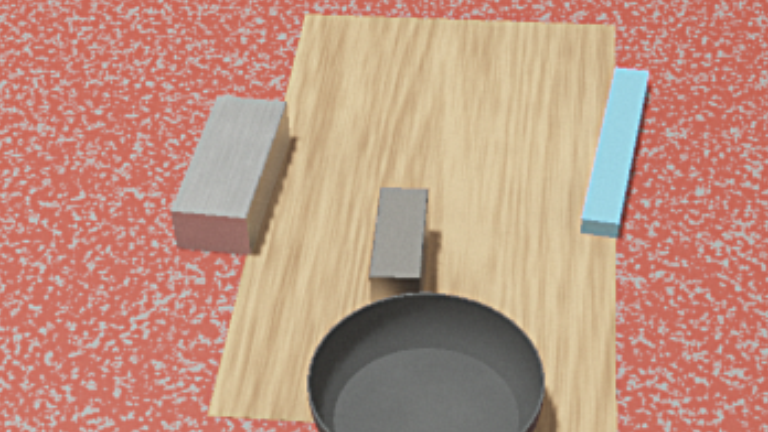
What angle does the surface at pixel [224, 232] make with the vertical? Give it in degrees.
0
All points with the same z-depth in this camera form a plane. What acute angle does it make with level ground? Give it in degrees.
48
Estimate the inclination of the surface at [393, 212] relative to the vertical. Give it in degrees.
90
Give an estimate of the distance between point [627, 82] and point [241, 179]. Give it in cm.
25.9
